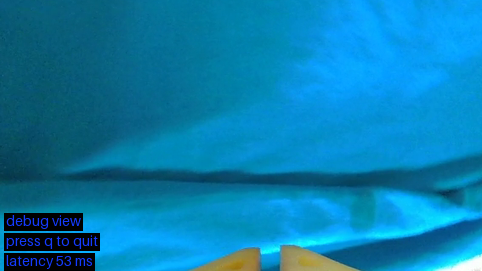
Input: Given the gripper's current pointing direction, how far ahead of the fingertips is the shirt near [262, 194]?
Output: 2.2 in
